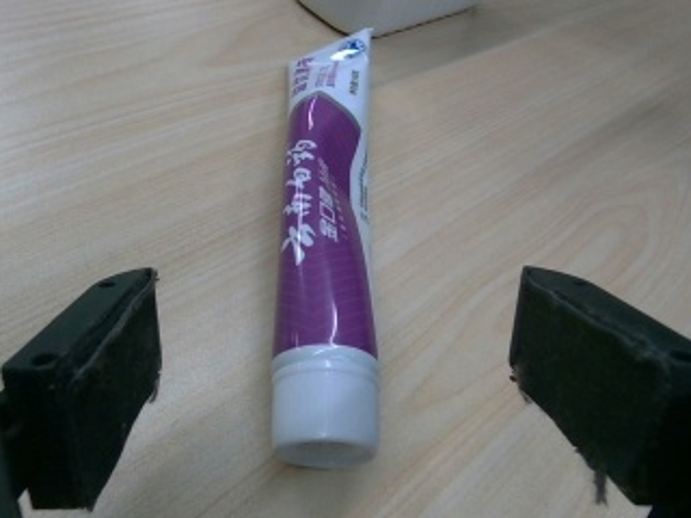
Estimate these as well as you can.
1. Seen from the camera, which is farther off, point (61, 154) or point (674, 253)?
Point (674, 253)
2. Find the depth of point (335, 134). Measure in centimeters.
Around 17.5 cm
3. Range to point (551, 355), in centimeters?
Around 8.4 cm
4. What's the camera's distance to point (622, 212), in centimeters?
Around 24.2 cm
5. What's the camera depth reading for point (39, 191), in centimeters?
Around 15.2 cm
